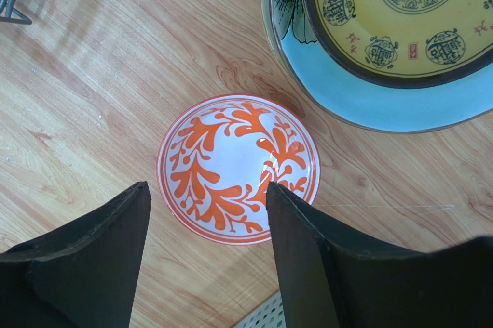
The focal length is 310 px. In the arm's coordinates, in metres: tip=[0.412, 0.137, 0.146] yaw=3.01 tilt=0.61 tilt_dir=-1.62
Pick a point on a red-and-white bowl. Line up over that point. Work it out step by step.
Red-and-white bowl: at (238, 169)
Spot straight below the gripper: (216, 137)
Error right in the picture: about 0.019 m
Error up in the picture: about -0.028 m
Picture right, in the arm's axes = (cos(yaw), sin(yaw)) = (cos(3.01), sin(3.01)) = (-0.991, 0.131)
Picture up, in the arm's axes = (-sin(yaw), cos(yaw)) = (-0.131, -0.991)
Move = error right * picture right + error up * picture up = 0.019 * (-0.991, 0.131) + (-0.028) * (-0.131, -0.991) = (-0.015, 0.030) m
Target = tip + move = (0.412, 0.137) + (-0.015, 0.030) = (0.397, 0.167) m
Distance to move = sqrt((-0.015)^2 + 0.030^2) = 0.034 m
Lined up before moving (within 0.02 m)? 0.034 >= 0.02, so no
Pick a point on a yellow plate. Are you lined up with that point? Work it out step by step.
Yellow plate: at (411, 25)
Spot straight below the gripper: (216, 137)
Error right in the picture: about 0.133 m
Error up in the picture: about 0.083 m
Picture right, in the arm's axes = (cos(yaw), sin(yaw)) = (cos(3.01), sin(3.01)) = (-0.991, 0.131)
Picture up, in the arm's axes = (-sin(yaw), cos(yaw)) = (-0.131, -0.991)
Move = error right * picture right + error up * picture up = 0.133 * (-0.991, 0.131) + 0.083 * (-0.131, -0.991) = (-0.143, -0.065) m
Target = tip + move = (0.412, 0.137) + (-0.143, -0.065) = (0.269, 0.072) m
Distance to move = sqrt((-0.143)^2 + (-0.065)^2) = 0.157 m
Lined up (within 0.02 m)? 0.157 >= 0.02, so no
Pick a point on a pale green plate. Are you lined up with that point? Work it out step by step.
Pale green plate: at (367, 104)
Spot straight below the gripper: (216, 137)
Error right in the picture: about 0.109 m
Error up in the picture: about 0.030 m
Picture right, in the arm's axes = (cos(yaw), sin(yaw)) = (cos(3.01), sin(3.01)) = (-0.991, 0.131)
Picture up, in the arm's axes = (-sin(yaw), cos(yaw)) = (-0.131, -0.991)
Move = error right * picture right + error up * picture up = 0.109 * (-0.991, 0.131) + 0.030 * (-0.131, -0.991) = (-0.112, -0.015) m
Target = tip + move = (0.412, 0.137) + (-0.112, -0.015) = (0.300, 0.122) m
Distance to move = sqrt((-0.112)^2 + (-0.015)^2) = 0.113 m
Lined up (within 0.02 m)? 0.113 >= 0.02, so no
